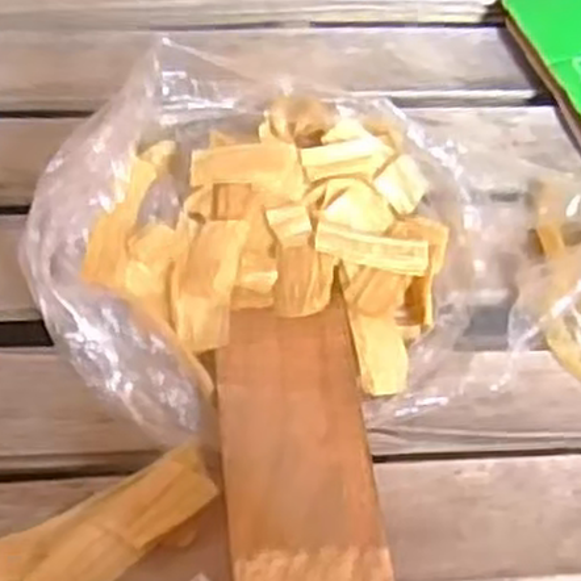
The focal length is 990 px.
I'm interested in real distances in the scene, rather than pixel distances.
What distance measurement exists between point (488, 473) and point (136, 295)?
0.550ft

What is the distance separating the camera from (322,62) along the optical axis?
1.925ft

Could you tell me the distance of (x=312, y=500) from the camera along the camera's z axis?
38.3cm

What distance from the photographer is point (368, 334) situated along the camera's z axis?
0.43 m

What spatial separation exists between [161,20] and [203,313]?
0.803 ft

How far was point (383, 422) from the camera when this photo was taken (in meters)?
0.43

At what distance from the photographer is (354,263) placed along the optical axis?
45.4 centimetres

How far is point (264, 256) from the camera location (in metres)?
0.45

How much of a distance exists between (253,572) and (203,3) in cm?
42.2

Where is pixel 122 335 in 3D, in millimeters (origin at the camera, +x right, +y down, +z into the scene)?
(-71, 19, 417)

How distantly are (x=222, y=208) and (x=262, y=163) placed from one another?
0.093 ft

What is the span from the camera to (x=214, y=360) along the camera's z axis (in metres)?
0.42

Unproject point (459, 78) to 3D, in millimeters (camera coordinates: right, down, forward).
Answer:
(100, -126, 591)

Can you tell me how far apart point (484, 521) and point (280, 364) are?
0.10 metres

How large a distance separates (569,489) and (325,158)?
18.5 cm

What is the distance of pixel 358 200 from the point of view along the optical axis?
1.552 ft

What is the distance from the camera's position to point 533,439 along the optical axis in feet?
1.46

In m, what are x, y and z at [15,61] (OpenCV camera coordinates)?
(-0.162, -0.135, 0.576)
